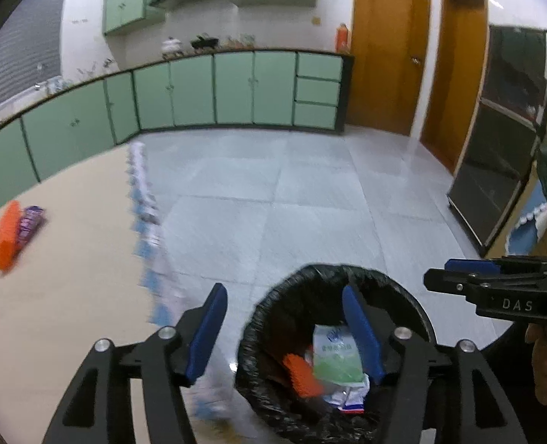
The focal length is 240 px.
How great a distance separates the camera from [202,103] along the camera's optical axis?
77.46 inches

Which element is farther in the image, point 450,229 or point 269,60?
point 269,60

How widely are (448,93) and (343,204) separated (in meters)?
2.217

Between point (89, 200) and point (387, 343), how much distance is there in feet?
1.142

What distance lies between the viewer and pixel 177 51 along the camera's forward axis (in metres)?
1.819

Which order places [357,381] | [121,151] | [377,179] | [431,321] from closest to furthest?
1. [121,151]
2. [357,381]
3. [431,321]
4. [377,179]

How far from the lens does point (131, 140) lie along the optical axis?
6.735 feet

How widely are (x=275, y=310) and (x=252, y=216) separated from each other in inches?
27.65

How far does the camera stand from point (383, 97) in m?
2.160

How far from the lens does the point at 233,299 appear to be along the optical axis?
72.4 cm

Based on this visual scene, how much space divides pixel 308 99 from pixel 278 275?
166.5 cm

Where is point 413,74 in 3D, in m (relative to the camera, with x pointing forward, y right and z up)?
(1.908, 1.551, 1.693)

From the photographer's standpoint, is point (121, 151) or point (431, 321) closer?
point (121, 151)

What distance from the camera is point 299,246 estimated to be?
3.002 ft

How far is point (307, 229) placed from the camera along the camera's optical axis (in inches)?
39.41

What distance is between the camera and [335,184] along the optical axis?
1315mm

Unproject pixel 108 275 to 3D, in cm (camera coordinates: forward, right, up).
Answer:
(15.7, -13.8, -4.3)
